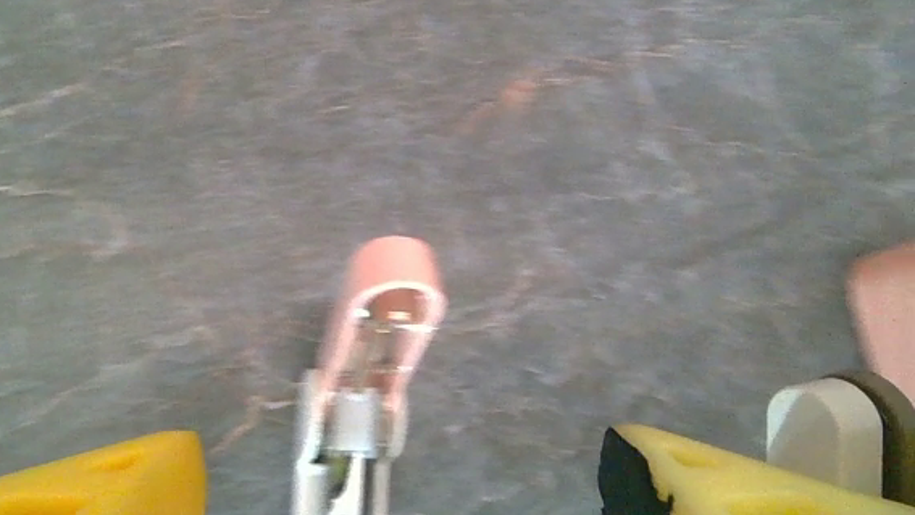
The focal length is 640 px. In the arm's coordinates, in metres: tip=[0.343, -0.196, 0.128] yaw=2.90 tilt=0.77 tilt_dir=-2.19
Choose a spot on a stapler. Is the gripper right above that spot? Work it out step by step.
Stapler: at (363, 438)
Going straight down, the gripper lands at: (281, 424)
Gap right in the image: about 0.021 m
Gap up in the image: about -0.003 m
Image right, in the arm's axes = (cos(yaw), sin(yaw)) = (cos(2.90), sin(2.90)) = (-0.971, 0.239)
Image up, in the arm's axes = (-sin(yaw), cos(yaw)) = (-0.239, -0.971)
Move = gap right * image right + gap up * image up = 0.021 * (-0.971, 0.239) + (-0.003) * (-0.239, -0.971) = (-0.020, 0.008) m
Goal = tip + move = (0.343, -0.196) + (-0.020, 0.008) = (0.323, -0.188) m
Length of the move = sqrt((-0.020)^2 + 0.008^2) = 0.022 m
Lined up (within 0.02 m)? 0.022 >= 0.02, so no
